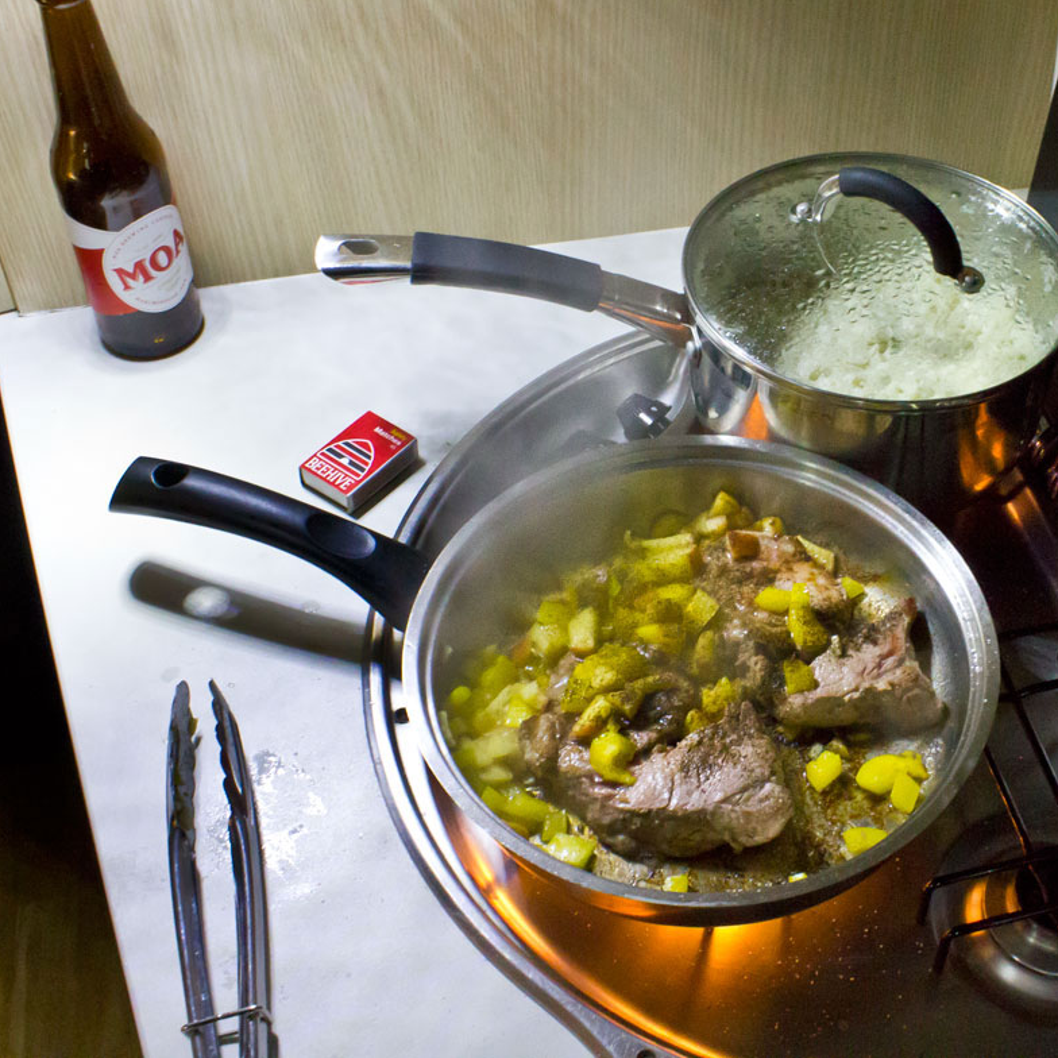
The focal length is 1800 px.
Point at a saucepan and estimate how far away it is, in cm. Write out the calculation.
Location: (583, 537)
Edge pixels: (111, 504), (995, 679)
Span in pixels = √((995 - 111)² + (679 - 504)²) = 901 px
Physical span ≈ 43.5 cm
Distance = focal length · physical span / span in pixels = 1800 · 43.5 / 901 = 86.9 cm
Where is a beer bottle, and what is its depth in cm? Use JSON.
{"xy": [114, 182], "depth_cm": 95.1}
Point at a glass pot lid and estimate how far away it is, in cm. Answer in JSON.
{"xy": [879, 282], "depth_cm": 91.7}
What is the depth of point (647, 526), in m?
0.93
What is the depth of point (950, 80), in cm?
111.0
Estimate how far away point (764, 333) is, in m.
0.90
